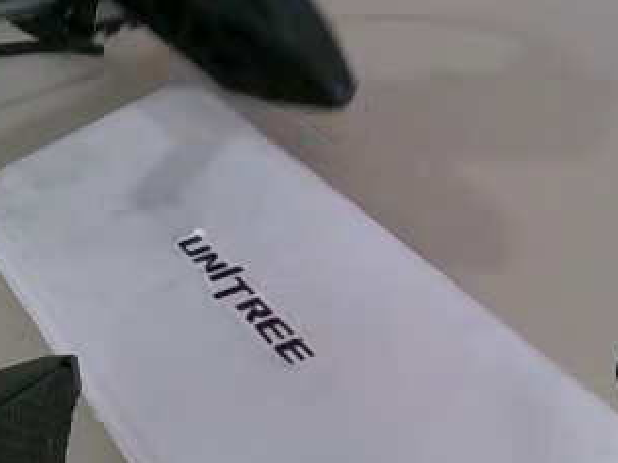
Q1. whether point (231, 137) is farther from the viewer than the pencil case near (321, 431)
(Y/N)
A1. Y.

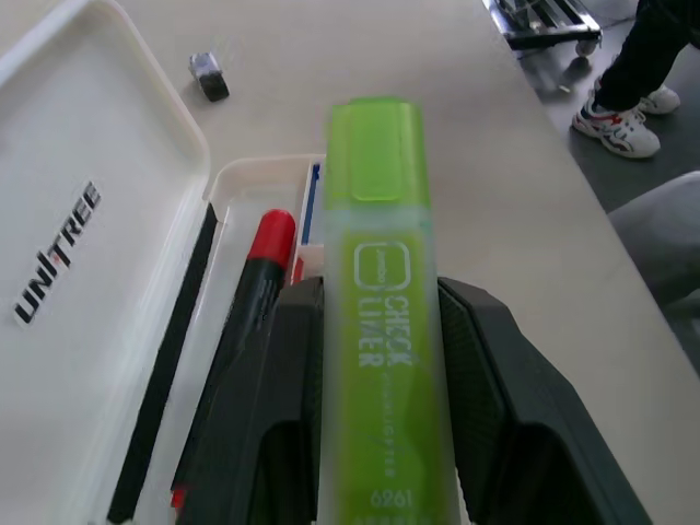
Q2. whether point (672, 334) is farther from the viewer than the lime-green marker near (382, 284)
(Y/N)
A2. Y.

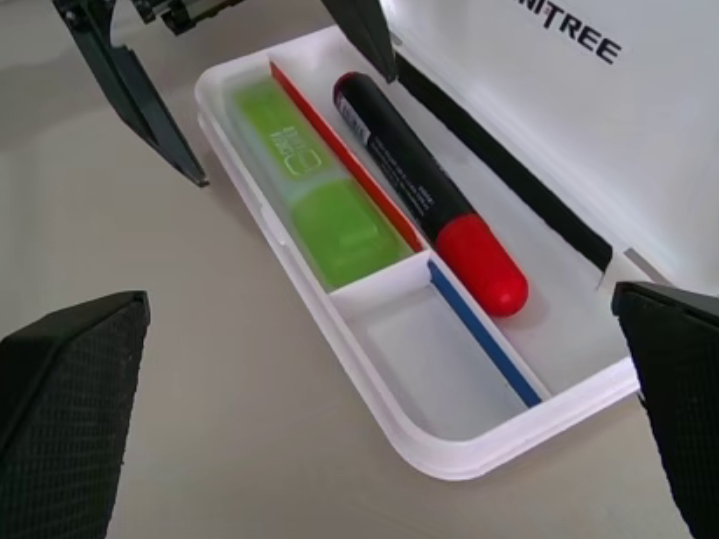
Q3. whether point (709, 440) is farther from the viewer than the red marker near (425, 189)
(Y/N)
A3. N.

